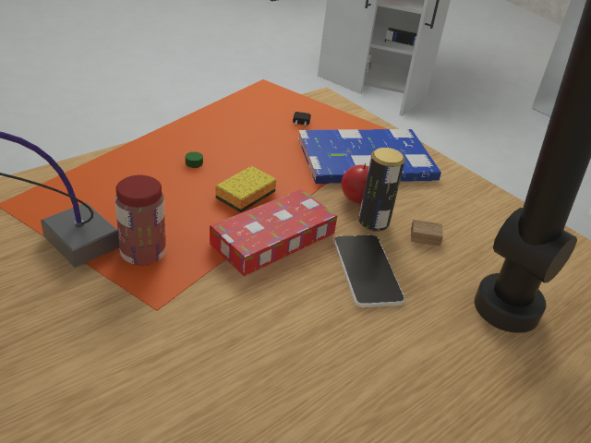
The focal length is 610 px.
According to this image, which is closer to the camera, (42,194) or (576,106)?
(576,106)

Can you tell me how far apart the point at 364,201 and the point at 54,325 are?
499mm

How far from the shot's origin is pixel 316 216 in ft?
3.166

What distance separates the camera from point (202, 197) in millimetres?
1039

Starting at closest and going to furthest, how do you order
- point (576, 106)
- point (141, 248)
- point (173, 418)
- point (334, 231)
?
1. point (576, 106)
2. point (173, 418)
3. point (141, 248)
4. point (334, 231)

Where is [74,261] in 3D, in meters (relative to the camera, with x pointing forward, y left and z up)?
(0.864, 0.313, -0.057)

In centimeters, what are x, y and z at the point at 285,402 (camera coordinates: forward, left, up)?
(72.7, 1.2, -21.6)

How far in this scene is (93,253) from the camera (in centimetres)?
88.3

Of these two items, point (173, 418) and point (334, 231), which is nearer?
point (173, 418)

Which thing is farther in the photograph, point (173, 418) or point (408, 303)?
point (408, 303)

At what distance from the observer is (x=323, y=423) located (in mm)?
710

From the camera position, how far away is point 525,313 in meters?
0.840

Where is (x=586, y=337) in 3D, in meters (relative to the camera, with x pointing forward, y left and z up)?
(0.864, -0.412, -0.164)

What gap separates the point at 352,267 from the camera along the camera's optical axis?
92.3 centimetres

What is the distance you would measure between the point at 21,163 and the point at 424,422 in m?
1.873

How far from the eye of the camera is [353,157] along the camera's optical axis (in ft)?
3.803

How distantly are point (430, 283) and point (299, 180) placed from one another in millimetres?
321

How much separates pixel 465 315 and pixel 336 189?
342 mm

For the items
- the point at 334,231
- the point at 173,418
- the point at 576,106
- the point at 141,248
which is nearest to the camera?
the point at 576,106

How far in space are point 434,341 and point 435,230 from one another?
22.9cm

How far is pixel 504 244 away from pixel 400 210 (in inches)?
11.03

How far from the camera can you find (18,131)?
7.640 ft

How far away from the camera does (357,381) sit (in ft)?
2.501
